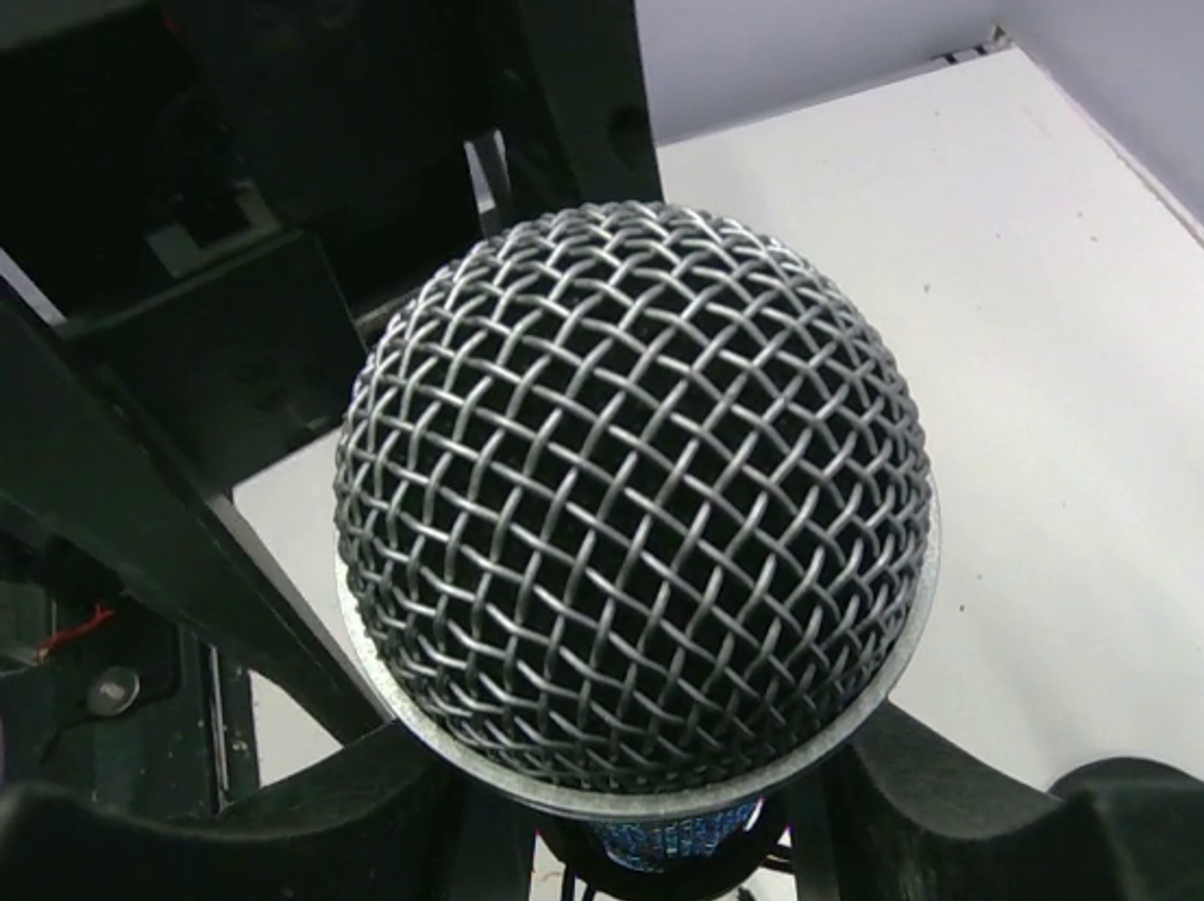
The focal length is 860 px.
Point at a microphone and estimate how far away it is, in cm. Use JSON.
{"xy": [636, 516], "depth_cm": 7.3}
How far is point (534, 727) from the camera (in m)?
0.08
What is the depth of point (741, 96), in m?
0.75
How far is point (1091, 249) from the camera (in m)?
0.62
